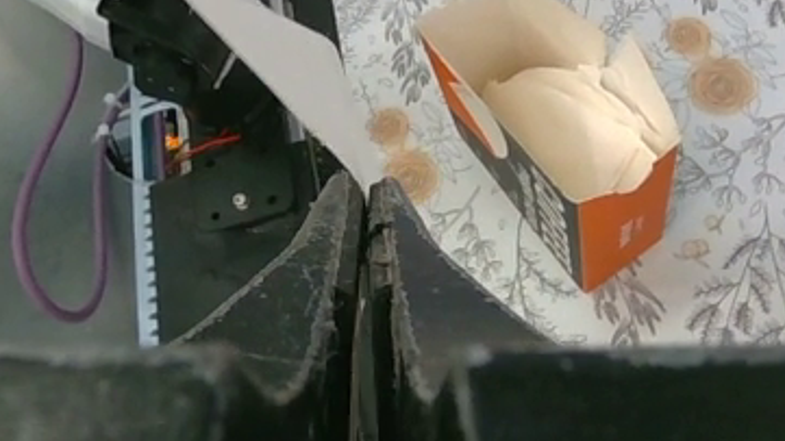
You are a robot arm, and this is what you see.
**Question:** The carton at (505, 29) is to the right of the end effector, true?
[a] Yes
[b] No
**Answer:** [a] Yes

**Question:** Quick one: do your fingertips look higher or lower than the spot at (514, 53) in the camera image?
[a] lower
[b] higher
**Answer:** [a] lower

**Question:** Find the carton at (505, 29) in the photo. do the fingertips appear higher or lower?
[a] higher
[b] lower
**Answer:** [b] lower

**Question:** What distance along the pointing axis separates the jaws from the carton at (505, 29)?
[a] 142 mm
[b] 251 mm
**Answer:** [b] 251 mm

